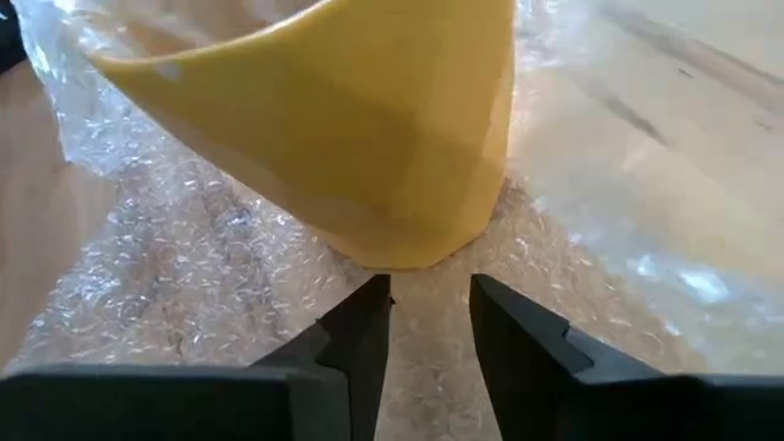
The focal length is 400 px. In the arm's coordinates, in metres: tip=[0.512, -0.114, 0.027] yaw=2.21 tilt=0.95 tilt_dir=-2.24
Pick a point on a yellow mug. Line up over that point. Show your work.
Yellow mug: pixel (355, 123)
Where the gripper would land: (451, 319)
Gap right in the picture ≈ 0.001 m
Gap up in the picture ≈ 0.014 m
Picture right, in the arm's axes = (cos(yaw), sin(yaw)) = (cos(2.21), sin(2.21)) = (-0.597, 0.803)
Picture up, in the arm's axes = (-sin(yaw), cos(yaw)) = (-0.803, -0.597)
Move = gap right × picture right + gap up × picture up = 0.001 × (-0.597, 0.803) + 0.014 × (-0.803, -0.597) = (-0.012, -0.008) m
New position = tip + move = (0.512, -0.114) + (-0.012, -0.008) = (0.500, -0.122) m
Distance to move = √((-0.012)² + (-0.008)²) = 0.014 m
Lined up before moving (within 0.02 m)? 0.014 < 0.02, so yes
